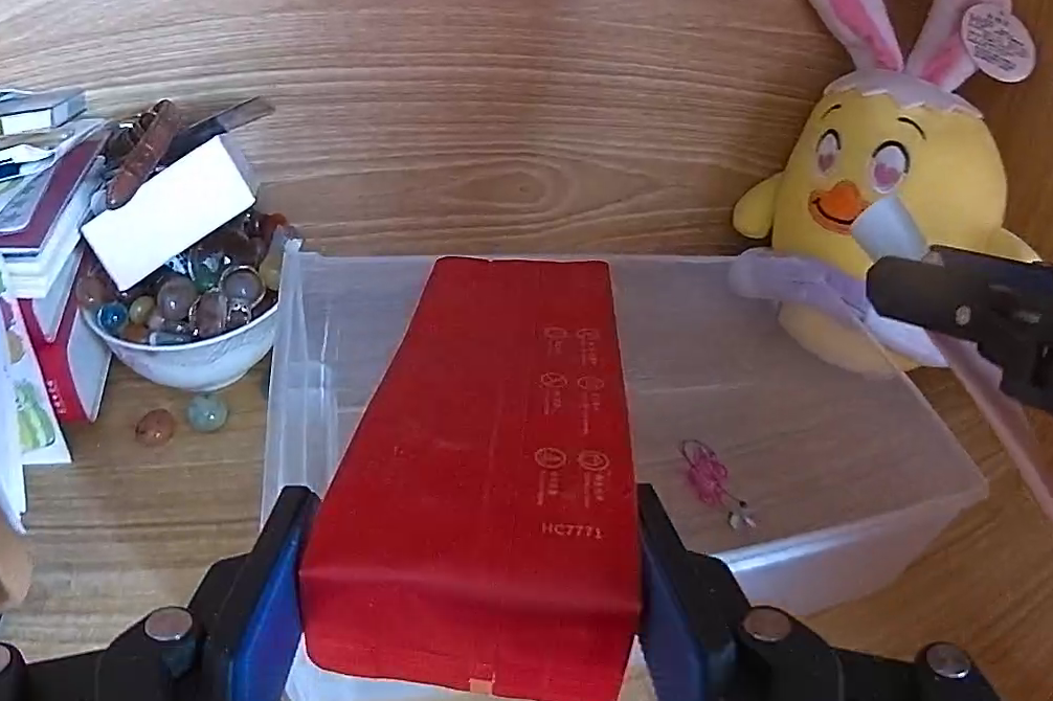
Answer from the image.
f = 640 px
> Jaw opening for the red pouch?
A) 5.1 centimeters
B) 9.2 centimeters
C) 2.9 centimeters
A) 5.1 centimeters
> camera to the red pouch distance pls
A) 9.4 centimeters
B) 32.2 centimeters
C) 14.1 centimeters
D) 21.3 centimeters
A) 9.4 centimeters
